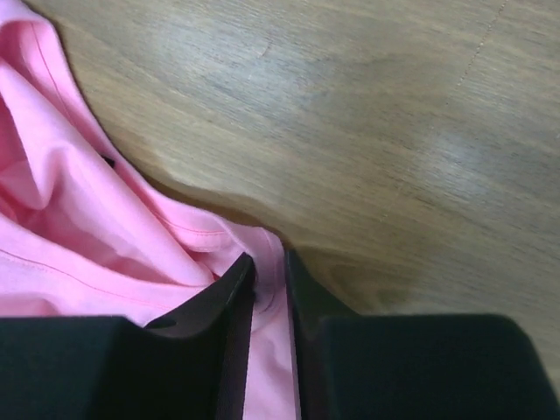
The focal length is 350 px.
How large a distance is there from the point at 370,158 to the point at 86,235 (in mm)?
145

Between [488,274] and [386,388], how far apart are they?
12.7cm

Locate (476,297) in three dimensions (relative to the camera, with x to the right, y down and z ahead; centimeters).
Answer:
(7.8, 3.4, 13.8)

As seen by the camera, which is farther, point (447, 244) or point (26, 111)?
point (26, 111)

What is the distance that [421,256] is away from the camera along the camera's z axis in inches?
5.53

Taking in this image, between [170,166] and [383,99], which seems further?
[170,166]

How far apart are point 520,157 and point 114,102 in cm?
17.6

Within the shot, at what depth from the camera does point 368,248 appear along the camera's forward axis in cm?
14.6

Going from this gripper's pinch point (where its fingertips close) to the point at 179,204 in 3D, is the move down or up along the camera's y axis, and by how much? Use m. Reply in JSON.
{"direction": "up", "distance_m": 0.023}

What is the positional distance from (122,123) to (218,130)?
0.170 feet

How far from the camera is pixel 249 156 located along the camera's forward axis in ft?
0.500

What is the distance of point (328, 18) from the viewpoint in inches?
5.12

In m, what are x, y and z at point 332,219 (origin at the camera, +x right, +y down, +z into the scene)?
(0.021, 0.003, 0.148)

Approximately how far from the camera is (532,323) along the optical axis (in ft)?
0.439

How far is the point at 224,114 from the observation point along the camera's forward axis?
0.151 metres

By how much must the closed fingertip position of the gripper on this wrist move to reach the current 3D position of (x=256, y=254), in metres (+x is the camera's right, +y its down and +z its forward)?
(-0.006, -0.001, 0.000)

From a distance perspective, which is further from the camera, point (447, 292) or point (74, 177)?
point (74, 177)

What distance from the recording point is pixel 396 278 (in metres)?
0.146

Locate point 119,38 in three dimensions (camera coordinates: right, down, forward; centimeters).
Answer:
(-7.5, -8.0, 15.8)

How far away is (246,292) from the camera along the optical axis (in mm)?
113

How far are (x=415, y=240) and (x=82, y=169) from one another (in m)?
0.151

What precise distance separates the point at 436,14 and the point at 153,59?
0.385 feet

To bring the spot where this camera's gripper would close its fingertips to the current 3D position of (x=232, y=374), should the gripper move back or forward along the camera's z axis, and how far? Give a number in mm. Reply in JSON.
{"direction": "back", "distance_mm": 67}

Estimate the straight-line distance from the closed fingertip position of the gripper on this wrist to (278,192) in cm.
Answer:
2.8

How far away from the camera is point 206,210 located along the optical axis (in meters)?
0.165
